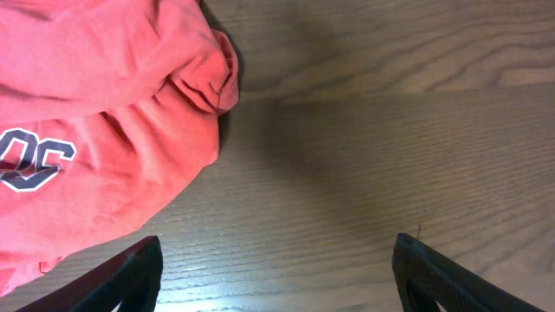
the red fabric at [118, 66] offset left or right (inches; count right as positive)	-5.3
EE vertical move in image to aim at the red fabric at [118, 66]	up
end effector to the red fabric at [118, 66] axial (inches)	6.9
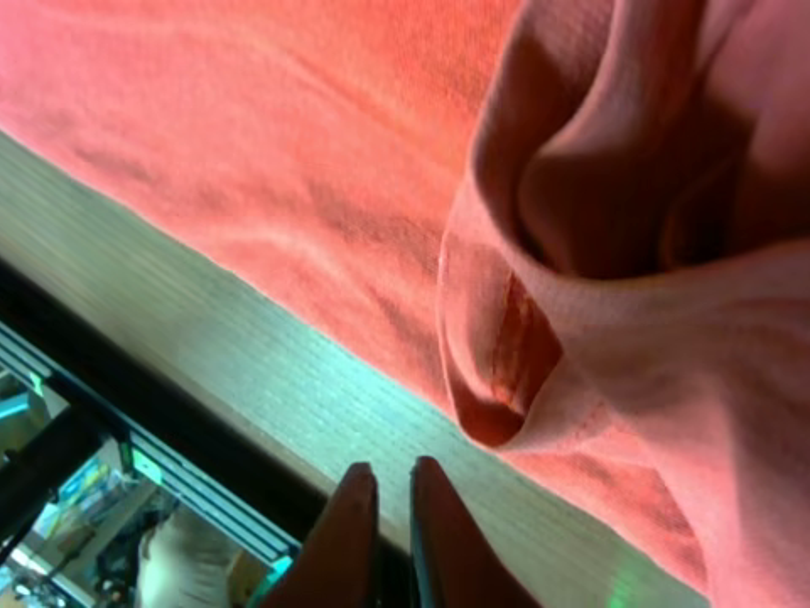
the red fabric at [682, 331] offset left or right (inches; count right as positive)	1.5
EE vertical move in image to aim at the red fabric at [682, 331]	up
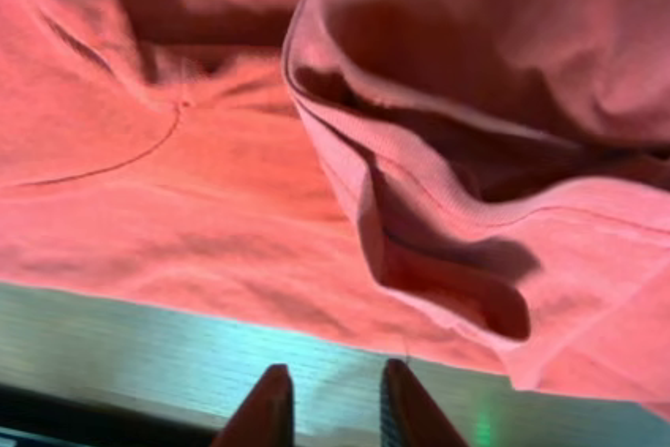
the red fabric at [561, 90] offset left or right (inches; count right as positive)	2.0
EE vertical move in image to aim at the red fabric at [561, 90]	up
